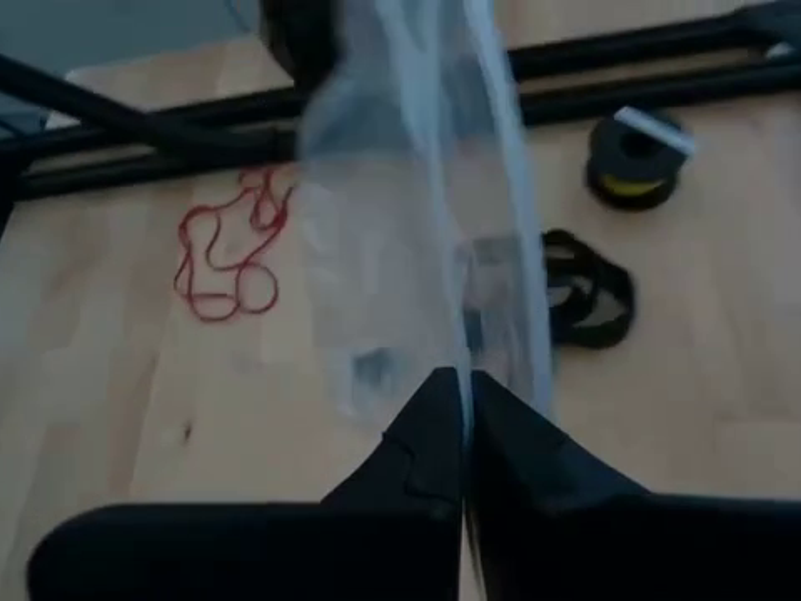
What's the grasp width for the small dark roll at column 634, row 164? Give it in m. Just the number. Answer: 0.067
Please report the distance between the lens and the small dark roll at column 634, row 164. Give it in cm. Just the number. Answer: 37.9
